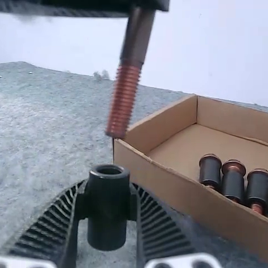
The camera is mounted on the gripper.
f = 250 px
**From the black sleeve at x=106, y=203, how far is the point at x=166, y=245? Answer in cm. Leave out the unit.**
3.5

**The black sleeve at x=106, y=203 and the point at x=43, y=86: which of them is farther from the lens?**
point at x=43, y=86

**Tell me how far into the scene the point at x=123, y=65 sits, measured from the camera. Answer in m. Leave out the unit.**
0.090

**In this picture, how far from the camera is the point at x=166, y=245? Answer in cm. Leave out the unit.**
8.2

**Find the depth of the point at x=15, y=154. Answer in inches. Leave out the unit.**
10.8

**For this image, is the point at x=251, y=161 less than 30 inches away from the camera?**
yes

